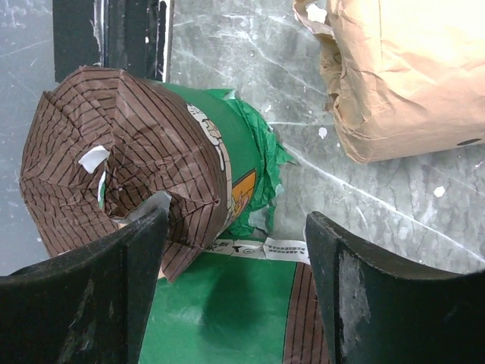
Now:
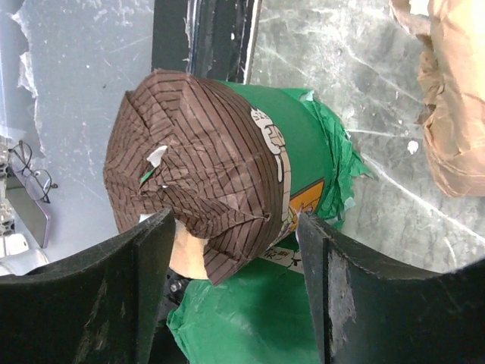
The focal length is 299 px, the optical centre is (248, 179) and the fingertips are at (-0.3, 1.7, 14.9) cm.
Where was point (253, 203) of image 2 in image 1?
[203, 190]
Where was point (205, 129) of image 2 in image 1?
[148, 124]
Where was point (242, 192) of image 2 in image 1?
[191, 181]
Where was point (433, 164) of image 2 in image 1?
[344, 137]
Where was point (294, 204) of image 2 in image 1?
[235, 192]
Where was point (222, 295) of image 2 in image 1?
[169, 294]
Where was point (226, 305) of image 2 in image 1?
[175, 302]
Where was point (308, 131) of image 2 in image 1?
[236, 126]
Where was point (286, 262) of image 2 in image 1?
[228, 250]
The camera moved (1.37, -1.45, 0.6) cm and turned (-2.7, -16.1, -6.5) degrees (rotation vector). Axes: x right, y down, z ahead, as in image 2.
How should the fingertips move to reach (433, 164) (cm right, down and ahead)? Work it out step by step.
Match in image 1: (344, 137)
Lens distortion: small
Without the rotation = (344, 137) rotated by (2.7, 16.1, 6.5) degrees = (456, 133)
Parallax in y = 133 - 164 = -31 px
Pixels from centre = 133 - 179 = -46 px
Depth = (focal length · move down - pixels from centre · move ahead) / parallax = (299 · (-1.45) - (-46) · 0.6) / (-31) = (-433.55 - (-27.6)) / (-31) = -405.95 / (-31) = 13.1 cm
Right of the camera = (x - centre x) · depth / focal length = (433 - 248) · 13.1 / 299 = 8.1 cm
Down from the camera = (y - centre y) · depth / focal length = (164 - 179) · 13.1 / 299 = -0.7 cm
From the fingertips = (right, down, depth) - fingertips = (8.1, -0.7, 13.1) - (-0.3, 1.7, 14.9) = (8.4, -2.4, -1.8) cm
Would the fingertips close on that exact spot? no
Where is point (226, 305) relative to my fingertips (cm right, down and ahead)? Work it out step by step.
Match in image 1: (175, 302)
Lens distortion: small
Without the rotation = (175, 302) rotated by (2.7, 16.1, 6.5) degrees = (249, 278)
Parallax in y = 278 - 305 = -27 px
Pixels from centre = 278 - 179 = 99 px
Depth = (focal length · move down - pixels from centre · move ahead) / parallax = (299 · (-1.45) - 99 · 0.6) / (-27) = (-433.55 - 59.4) / (-27) = -492.95 / (-27) = 18.3 cm
Right of the camera = (x - centre x) · depth / focal length = (226 - 248) · 18.3 / 299 = -1.3 cm
Down from the camera = (y - centre y) · depth / focal length = (305 - 179) · 18.3 / 299 = 7.7 cm
From the fingertips = (right, down, depth) - fingertips = (-1.3, 7.7, 18.3) - (-0.3, 1.7, 14.9) = (-1.0, 6.0, 3.4) cm
Would the fingertips close on that exact spot? no
